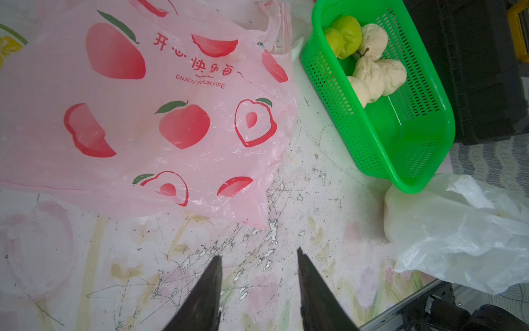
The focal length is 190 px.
Query: The pears seen at (372,71): how far above or below the gripper axis, as the wrist camera sees it?
Result: 0.069 m up
Query: how much do we shift the wrist sideways to center the fingers on the pears seen at (372,71)
Result: 0.230 m right
Query: Approach-axis distance from fingertips to the pears seen at (372,71), please.
Result: 0.356 m
